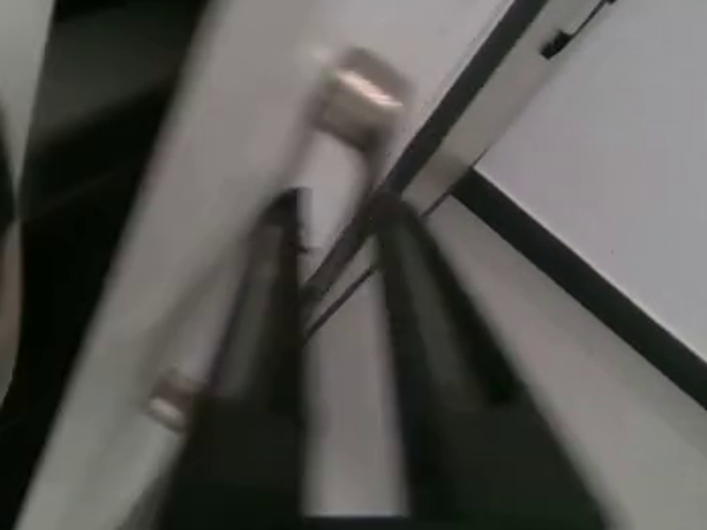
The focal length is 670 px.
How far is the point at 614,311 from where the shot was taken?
107.4 cm

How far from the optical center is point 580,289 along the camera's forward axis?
1.090 m

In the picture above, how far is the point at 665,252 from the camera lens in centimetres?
98.6

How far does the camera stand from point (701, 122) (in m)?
0.893

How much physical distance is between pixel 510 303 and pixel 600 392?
0.183 metres

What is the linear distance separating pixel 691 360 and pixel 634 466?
178 millimetres

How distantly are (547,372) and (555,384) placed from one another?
0.79 inches

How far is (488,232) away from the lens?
1.096 m

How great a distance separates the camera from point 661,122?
2.973 feet

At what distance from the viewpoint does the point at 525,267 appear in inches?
43.65

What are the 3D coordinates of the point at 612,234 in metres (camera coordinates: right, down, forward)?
(0.372, -0.046, 1.003)

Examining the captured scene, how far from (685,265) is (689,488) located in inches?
12.61

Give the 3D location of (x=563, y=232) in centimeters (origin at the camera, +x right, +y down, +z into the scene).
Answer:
(31.6, -5.1, 104.7)

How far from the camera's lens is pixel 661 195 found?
37.56 inches

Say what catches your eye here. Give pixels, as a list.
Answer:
- post-mounted handle (348, 92)
